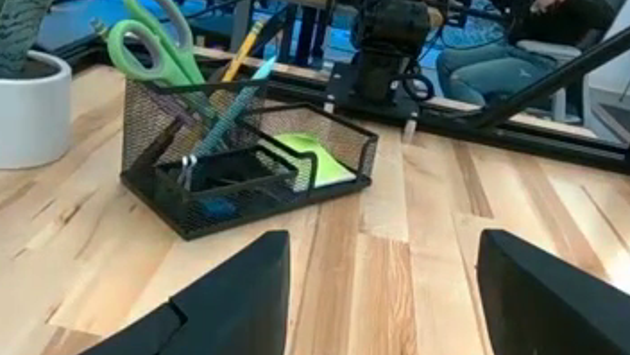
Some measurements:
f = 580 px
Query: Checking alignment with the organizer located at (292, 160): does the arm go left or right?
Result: Left.
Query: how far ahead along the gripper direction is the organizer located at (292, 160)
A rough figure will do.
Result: 40 centimetres.
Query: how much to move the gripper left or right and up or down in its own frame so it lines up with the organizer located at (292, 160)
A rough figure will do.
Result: 5 centimetres to the left, then 13 centimetres down.
